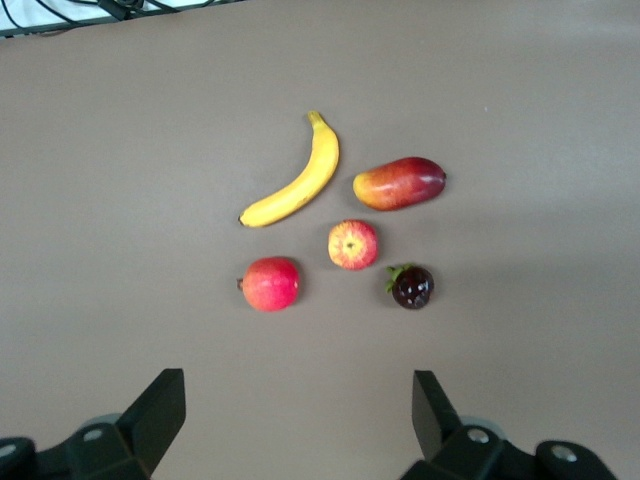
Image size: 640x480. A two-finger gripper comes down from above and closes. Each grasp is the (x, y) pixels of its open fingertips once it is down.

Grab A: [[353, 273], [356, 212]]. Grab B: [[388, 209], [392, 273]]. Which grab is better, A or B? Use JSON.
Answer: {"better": "A", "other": "misses"}

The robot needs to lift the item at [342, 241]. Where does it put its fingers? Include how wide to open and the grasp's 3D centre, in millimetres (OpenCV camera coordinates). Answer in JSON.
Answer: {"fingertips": [[322, 235], [385, 251]], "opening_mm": 88, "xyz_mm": [42, -1, 538]}

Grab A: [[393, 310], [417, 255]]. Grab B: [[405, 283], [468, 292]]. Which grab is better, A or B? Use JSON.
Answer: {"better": "A", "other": "finger_hits_object"}

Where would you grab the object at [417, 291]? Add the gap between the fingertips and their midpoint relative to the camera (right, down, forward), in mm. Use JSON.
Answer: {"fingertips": [[382, 298], [436, 270]], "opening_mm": 85, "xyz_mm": [122, 57, 549]}

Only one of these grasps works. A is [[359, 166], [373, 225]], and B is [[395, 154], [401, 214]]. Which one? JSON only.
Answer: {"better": "B", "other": "off_balance"}

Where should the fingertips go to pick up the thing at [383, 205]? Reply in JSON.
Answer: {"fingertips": [[389, 155], [408, 213]]}

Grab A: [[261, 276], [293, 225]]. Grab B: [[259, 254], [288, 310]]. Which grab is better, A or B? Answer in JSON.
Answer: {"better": "B", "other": "finger_hits_object"}

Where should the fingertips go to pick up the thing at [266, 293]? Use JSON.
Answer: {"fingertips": [[250, 259], [292, 307]]}

